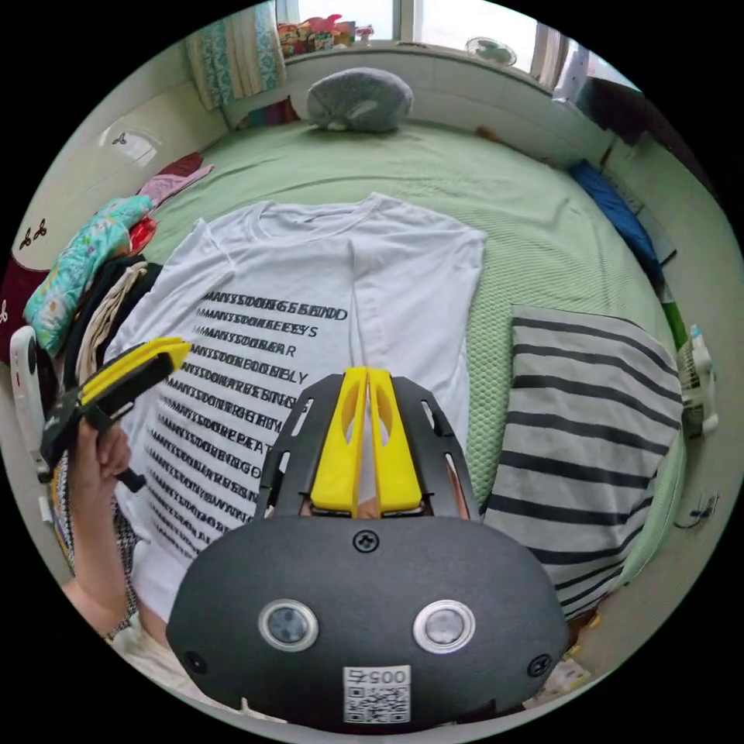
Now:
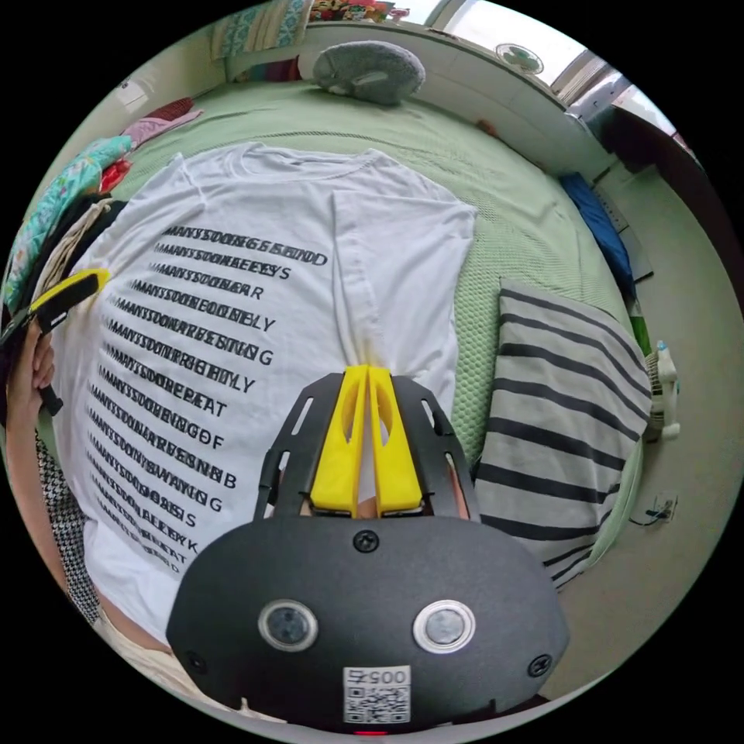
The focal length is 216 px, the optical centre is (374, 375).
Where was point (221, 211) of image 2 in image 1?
[250, 276]
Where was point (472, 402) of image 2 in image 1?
[488, 435]
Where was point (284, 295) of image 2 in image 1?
[313, 351]
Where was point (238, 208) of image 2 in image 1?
[264, 272]
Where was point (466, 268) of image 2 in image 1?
[479, 300]
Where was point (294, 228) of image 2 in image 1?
[315, 287]
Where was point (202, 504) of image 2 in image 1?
hidden
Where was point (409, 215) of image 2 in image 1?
[418, 257]
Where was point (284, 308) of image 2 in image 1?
[314, 362]
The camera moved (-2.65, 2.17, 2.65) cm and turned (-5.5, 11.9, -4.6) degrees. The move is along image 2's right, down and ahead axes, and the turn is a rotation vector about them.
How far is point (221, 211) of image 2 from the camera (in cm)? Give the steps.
In image 1: (250, 276)
Lens distortion: too large to triangulate
Depth by eye ≈ 18.9 cm
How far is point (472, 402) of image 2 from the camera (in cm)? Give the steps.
In image 1: (488, 435)
Lens distortion: too large to triangulate
Depth by eye ≈ 19.8 cm
